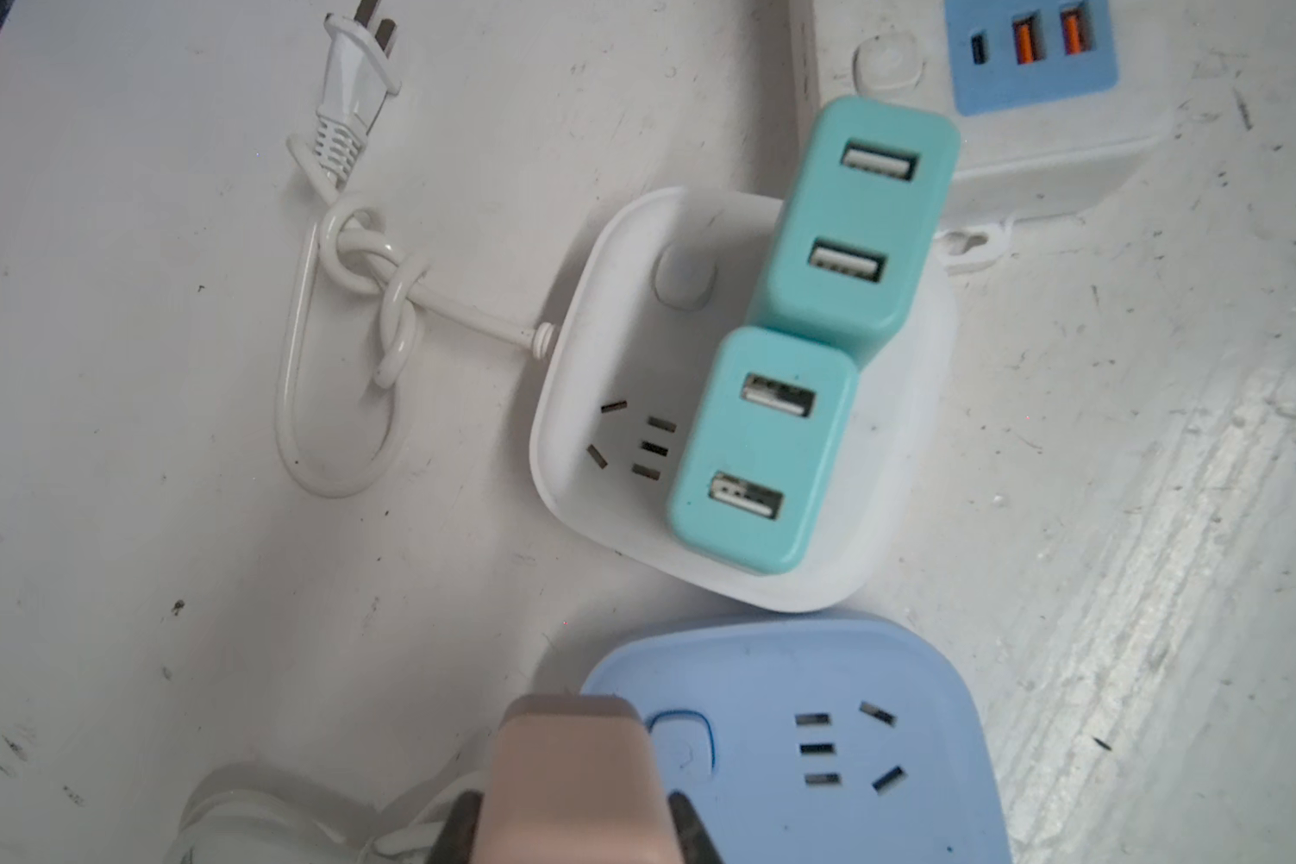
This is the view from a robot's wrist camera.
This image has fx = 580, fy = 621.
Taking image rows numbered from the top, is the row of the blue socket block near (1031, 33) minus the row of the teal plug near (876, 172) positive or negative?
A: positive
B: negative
B: negative
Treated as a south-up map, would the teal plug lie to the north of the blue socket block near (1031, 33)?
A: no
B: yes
B: yes
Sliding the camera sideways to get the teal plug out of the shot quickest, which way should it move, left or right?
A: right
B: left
B: left
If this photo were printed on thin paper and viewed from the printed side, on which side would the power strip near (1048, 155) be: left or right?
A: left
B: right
B: right
